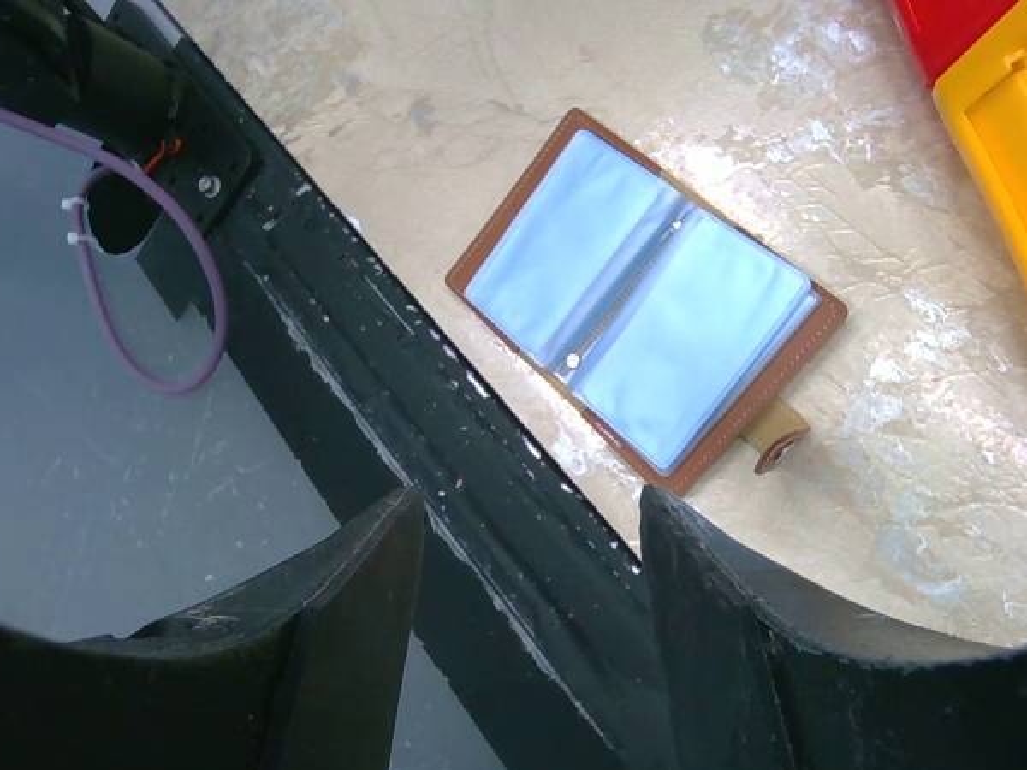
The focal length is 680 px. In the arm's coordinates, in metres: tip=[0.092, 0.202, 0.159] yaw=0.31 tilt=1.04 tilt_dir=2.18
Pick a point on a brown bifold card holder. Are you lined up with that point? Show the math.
Brown bifold card holder: at (659, 315)
Going straight down, the gripper lands at: (692, 493)
Gap right in the image ≈ -0.008 m
Gap up in the image ≈ 0.073 m
Image right, in the arm's axes = (cos(yaw), sin(yaw)) = (cos(0.31), sin(0.31)) = (0.952, 0.305)
Image up, in the arm's axes = (-sin(yaw), cos(yaw)) = (-0.305, 0.952)
Move = gap right * image right + gap up * image up = -0.008 * (0.952, 0.305) + 0.073 * (-0.305, 0.952) = (-0.030, 0.067) m
Target = tip + move = (0.092, 0.202) + (-0.030, 0.067) = (0.062, 0.269) m
Distance to move = sqrt((-0.030)^2 + 0.067^2) = 0.073 m
Lined up (within 0.02 m)? 0.073 >= 0.02, so no
